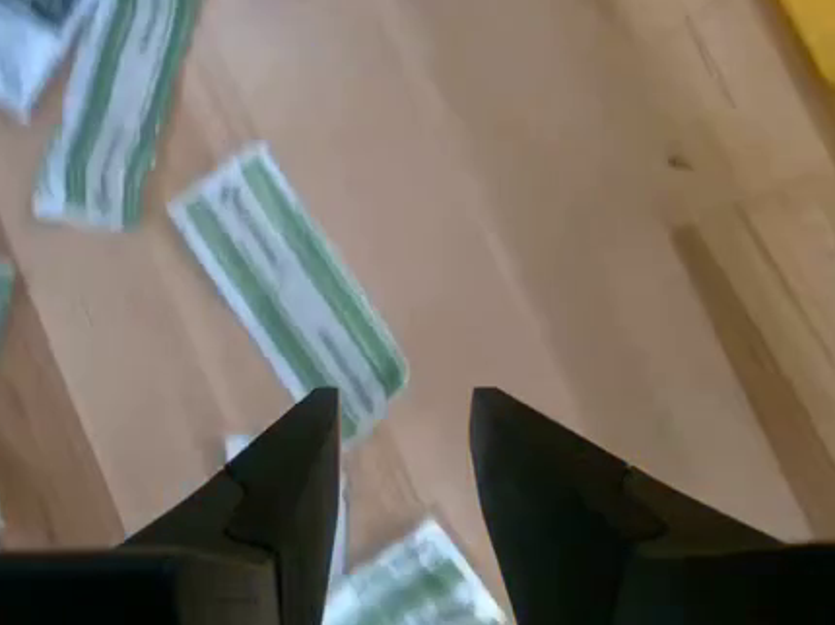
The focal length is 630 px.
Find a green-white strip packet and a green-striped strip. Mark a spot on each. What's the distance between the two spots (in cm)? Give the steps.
Green-white strip packet: at (296, 299), depth ~ 18.2 cm
Green-striped strip: at (317, 263), depth ~ 18.1 cm
Gap in the image plane ~ 1.2 cm
Depth gap = 18.2 - 18.1 = 0.1 cm
Total distance = sqrt(gap in the image plane**2 + depth gap**2) = sqrt(1.2**2 + 0.1**2) = 1.2 cm
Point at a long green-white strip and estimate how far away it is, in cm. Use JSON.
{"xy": [412, 602], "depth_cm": 17.4}
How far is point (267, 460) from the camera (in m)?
0.08
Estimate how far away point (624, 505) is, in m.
0.07
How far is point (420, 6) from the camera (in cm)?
17.7
